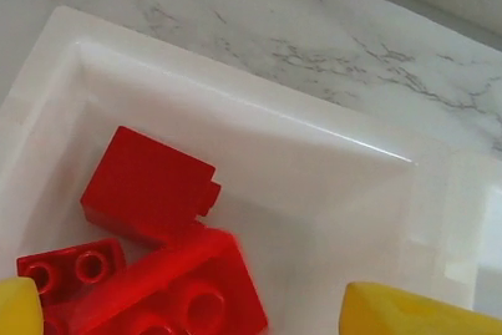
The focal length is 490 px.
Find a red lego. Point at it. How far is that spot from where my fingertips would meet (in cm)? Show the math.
Where the fingertips would meet: pixel (191, 305), depth ≈ 9.5 cm
Red lego: pixel (147, 192), depth ≈ 16.9 cm
Ahead = object depth - fingertip depth = 16.9 - 9.5 = 7.4 cm
Right of the fingertips ≈ -1.4 cm
Down from the fingertips ≈ -1.6 cm
Straight-line distance = sqrt(ahead^2 + right^2 + down^2) = sqrt(7.4^2 + (-1.4)^2 + (-1.6)^2) = 7.7 cm
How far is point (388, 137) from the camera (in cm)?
13.7
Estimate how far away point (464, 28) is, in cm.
26.2
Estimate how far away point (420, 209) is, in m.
0.130
